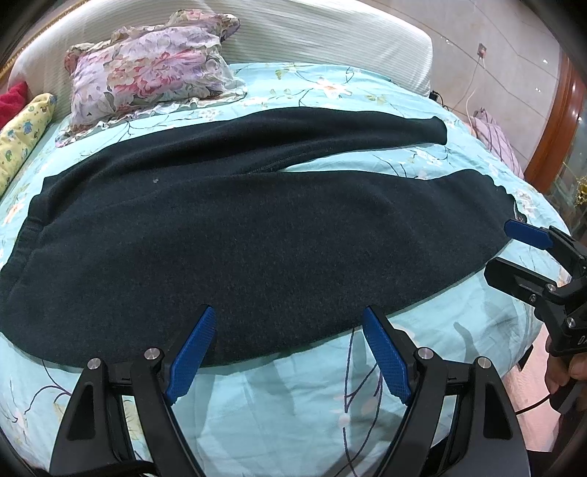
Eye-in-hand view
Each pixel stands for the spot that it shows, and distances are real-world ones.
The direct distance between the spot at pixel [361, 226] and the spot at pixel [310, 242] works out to 1.8 in.
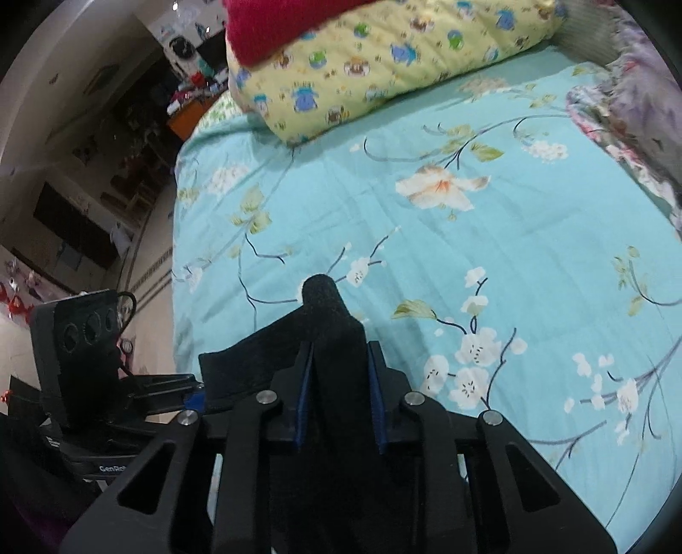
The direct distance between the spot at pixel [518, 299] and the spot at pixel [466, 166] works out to 5.0 in.
